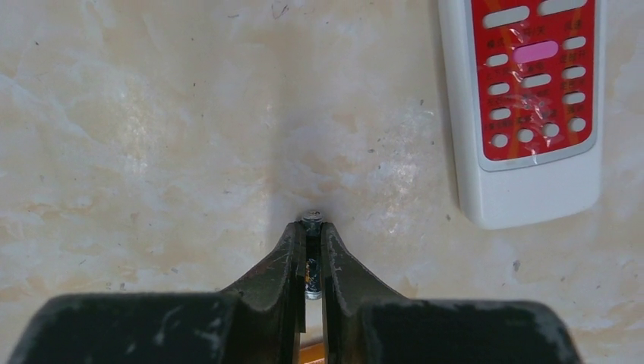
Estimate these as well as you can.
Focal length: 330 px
### Now find how far pixel x=141, y=137 is from pixel x=31, y=246. Measure in cm.
8.0

### Of pixel x=386, y=318 and pixel x=112, y=272, which is a longer way from the camera?
pixel x=112, y=272

### Work out how far pixel x=126, y=123 is from the camera's viewpoint. Measure in cm.
13.8

### What's the depth to pixel x=364, y=206? Measure in cm.
15.0

### Could you check which is nearer to the camera, pixel x=512, y=23 or pixel x=31, y=246?
pixel x=512, y=23

### How far is pixel x=141, y=137 from me, looking through this camera? Measure in cm.
14.0

